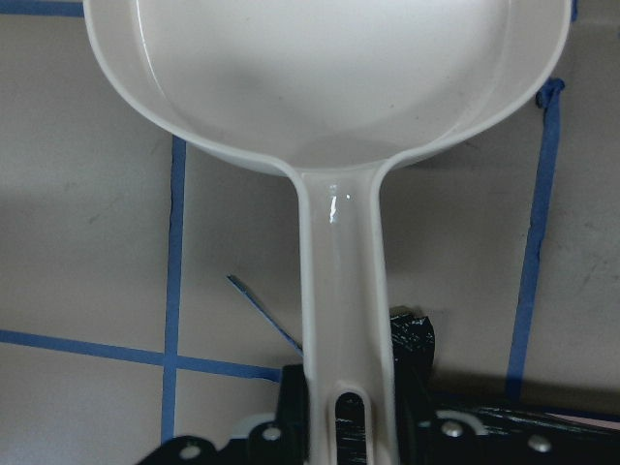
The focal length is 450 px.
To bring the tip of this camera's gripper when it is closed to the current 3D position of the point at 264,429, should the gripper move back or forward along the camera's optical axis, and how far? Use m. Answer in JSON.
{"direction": "back", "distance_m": 0.047}

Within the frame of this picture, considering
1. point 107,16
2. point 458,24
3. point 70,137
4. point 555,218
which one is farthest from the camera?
point 70,137

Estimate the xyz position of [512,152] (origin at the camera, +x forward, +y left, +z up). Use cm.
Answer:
(28.0, -12.5, 5.1)

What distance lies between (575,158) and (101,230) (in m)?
0.320

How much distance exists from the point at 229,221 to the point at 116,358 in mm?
136

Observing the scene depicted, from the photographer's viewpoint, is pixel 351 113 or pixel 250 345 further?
pixel 250 345

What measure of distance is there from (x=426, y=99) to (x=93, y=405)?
0.320 meters

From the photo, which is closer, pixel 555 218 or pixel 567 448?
pixel 567 448

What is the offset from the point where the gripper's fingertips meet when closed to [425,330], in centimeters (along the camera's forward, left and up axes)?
(13.2, -6.1, -0.5)

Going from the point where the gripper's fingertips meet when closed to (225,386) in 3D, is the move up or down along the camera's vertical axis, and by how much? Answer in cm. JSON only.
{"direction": "down", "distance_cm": 5.2}

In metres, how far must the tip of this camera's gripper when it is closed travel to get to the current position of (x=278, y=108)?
0.139

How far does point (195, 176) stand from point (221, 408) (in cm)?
16.8

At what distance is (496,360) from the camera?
29.6cm

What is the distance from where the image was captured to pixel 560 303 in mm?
287

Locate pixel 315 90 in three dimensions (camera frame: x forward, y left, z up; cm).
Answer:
(22.4, -0.1, 7.2)

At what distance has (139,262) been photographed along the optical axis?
1.056 ft

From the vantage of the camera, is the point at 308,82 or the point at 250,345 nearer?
the point at 308,82

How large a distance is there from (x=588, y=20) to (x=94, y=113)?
32.2cm

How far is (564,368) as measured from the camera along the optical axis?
291 mm

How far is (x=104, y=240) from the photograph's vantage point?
323 millimetres

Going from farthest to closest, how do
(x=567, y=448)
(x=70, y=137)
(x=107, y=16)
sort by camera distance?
(x=70, y=137), (x=107, y=16), (x=567, y=448)

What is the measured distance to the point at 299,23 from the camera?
221mm

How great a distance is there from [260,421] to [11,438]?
1.134ft

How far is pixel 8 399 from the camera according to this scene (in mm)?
350

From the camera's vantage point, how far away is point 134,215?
0.318 meters

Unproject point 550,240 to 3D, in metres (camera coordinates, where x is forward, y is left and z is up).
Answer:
(0.283, -0.150, -0.004)

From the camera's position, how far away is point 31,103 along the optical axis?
12.53 inches
